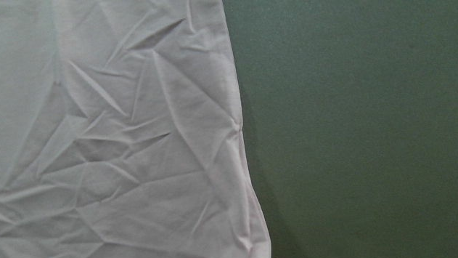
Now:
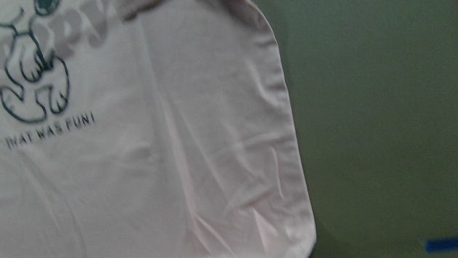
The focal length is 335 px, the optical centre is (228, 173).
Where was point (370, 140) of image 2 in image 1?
[359, 176]
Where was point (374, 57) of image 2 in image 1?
[357, 66]
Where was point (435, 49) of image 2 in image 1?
[433, 59]
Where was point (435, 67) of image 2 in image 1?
[436, 81]
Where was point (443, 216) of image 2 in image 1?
out of view
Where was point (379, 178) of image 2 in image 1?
[375, 230]
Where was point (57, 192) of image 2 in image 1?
out of view
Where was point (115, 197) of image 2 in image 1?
out of view
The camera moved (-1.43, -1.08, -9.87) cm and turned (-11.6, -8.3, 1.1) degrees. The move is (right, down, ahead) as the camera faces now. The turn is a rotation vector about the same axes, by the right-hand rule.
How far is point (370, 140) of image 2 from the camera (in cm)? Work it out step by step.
Same point in image 1: (359, 176)
Lens distortion: small
Without the rotation = (359, 176) rotated by (11.6, 8.3, -1.1) degrees = (422, 102)
Disparity in x = 422 − 370 = 52 px
Pixels from centre = 422 − 228 = 194 px
Depth = (focal length × move right − pixels from centre × move ahead) ÷ disparity = (335 × (-1.43) − 194 × (-9.87)) ÷ 52 = (-479.05 − (-1914.78)) ÷ 52 = 1435.73 ÷ 52 = 27.6 cm
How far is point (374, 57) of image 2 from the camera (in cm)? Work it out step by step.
Same point in image 1: (357, 66)
Lens distortion: small
Without the rotation = (357, 66) rotated by (11.6, 8.3, -1.1) degrees = (430, -31)
Disparity in y = -31 − 57 = -88 px
Pixels from centre = -31 − 173 = -204 px
Depth = (focal length × move down − pixels from centre × move ahead) ÷ disparity = (335 × (-1.08) − (-204) × (-9.87)) ÷ (-88) = (-361.8 − 2013.48) ÷ (-88) = -2375.28 ÷ (-88) = 27.0 cm
